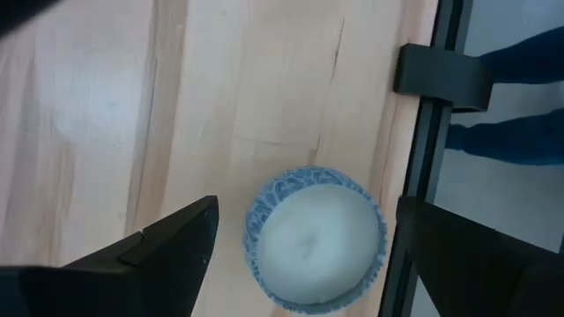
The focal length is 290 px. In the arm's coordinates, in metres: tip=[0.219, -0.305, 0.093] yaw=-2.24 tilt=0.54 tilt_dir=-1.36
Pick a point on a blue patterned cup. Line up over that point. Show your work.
Blue patterned cup: at (315, 238)
Where the gripper would land: (290, 207)
Error right in the picture ≈ 0.015 m
Error up in the picture ≈ -0.015 m
Picture right, in the arm's axes = (cos(yaw), sin(yaw)) = (cos(-2.24), sin(-2.24)) = (-0.620, -0.784)
Picture up, in the arm's axes = (-sin(yaw), cos(yaw)) = (0.784, -0.620)
Move = error right · picture right + error up · picture up = 0.015 · (-0.620, -0.784) + (-0.015) · (0.784, -0.620) = (-0.021, -0.002) m
New position = tip + move = (0.219, -0.305) + (-0.021, -0.002) = (0.198, -0.307) m
Distance to move = √((-0.021)² + (-0.002)²) = 0.021 m
Lined up before moving (within 0.02 m)? 0.021 ≥ 0.02, so no
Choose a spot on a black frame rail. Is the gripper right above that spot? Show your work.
Black frame rail: at (423, 176)
Where the gripper would land: (290, 207)
Error right in the picture ≈ 0.100 m
Error up in the picture ≈ 0.014 m
Picture right, in the arm's axes = (cos(yaw), sin(yaw)) = (cos(-2.24), sin(-2.24)) = (-0.620, -0.784)
Picture up, in the arm's axes = (-sin(yaw), cos(yaw)) = (0.784, -0.620)
Move = error right · picture right + error up · picture up = 0.100 · (-0.620, -0.784) + 0.014 · (0.784, -0.620) = (-0.051, -0.087) m
New position = tip + move = (0.219, -0.305) + (-0.051, -0.087) = (0.168, -0.392) m
Distance to move = √((-0.051)² + (-0.087)²) = 0.101 m
Lined up (within 0.02 m)? 0.101 ≥ 0.02, so no
